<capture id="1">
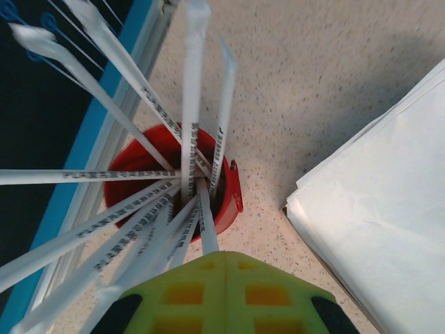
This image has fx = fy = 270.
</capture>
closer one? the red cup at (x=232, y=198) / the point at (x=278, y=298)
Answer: the point at (x=278, y=298)
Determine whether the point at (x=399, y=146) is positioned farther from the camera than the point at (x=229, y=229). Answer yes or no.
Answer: no
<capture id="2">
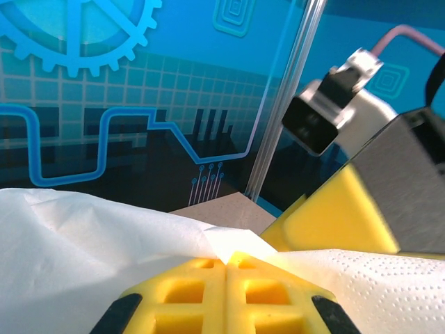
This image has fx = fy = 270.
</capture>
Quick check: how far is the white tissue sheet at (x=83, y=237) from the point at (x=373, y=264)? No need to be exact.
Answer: 5in
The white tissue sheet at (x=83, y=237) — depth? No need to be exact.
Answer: 5in
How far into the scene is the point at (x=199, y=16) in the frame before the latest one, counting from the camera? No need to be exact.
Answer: 6in
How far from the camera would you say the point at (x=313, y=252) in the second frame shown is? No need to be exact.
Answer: 4in
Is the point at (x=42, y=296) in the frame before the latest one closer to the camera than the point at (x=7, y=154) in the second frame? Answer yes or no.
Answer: yes
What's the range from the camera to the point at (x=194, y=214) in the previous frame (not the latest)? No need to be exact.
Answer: 8in
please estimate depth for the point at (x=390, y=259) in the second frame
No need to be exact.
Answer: 3in
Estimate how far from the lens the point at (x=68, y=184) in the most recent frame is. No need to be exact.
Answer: 20in
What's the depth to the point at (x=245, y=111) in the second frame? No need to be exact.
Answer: 31in
